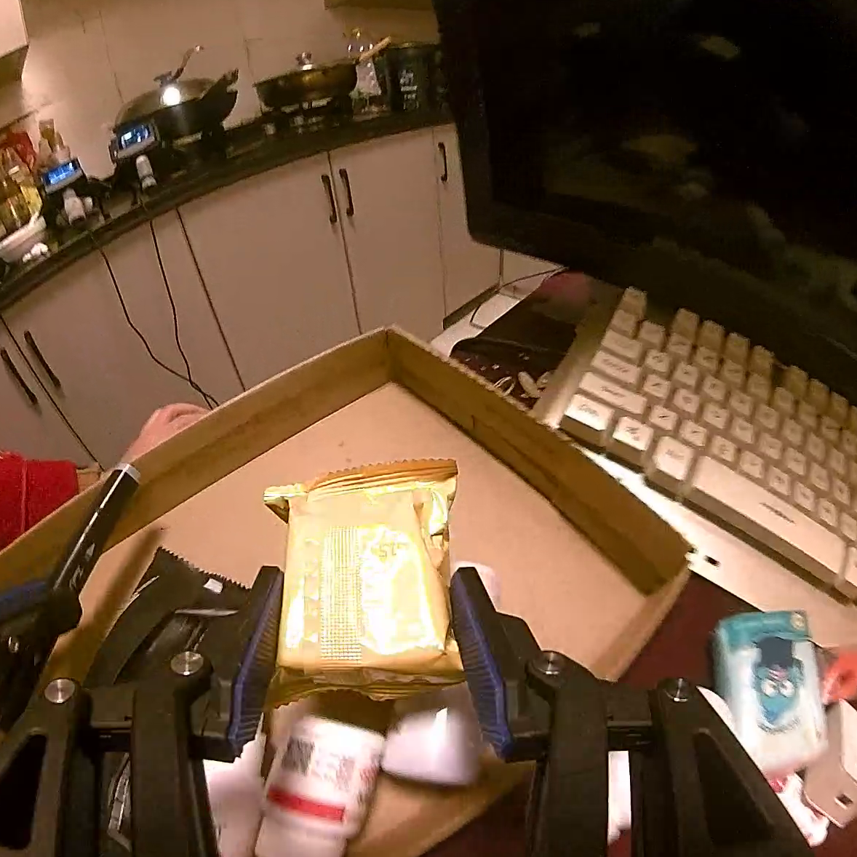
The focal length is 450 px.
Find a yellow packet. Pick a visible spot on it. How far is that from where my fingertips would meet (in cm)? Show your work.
Where the fingertips would meet: pixel (371, 583), depth ≈ 12.9 cm
Yellow packet: pixel (367, 605), depth ≈ 10.6 cm
Ahead = object depth − fingertip depth = 10.6 − 12.9 = -2.3 cm
Right of the fingertips ≈ -0.1 cm
Down from the fingertips ≈ -0.1 cm
Distance = √(ahead² + right² + down²) = √((-2.3)² + (-0.1)² + (-0.1)²) = 2.3 cm
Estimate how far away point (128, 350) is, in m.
0.76
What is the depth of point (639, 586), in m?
0.17
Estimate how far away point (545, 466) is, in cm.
19.6
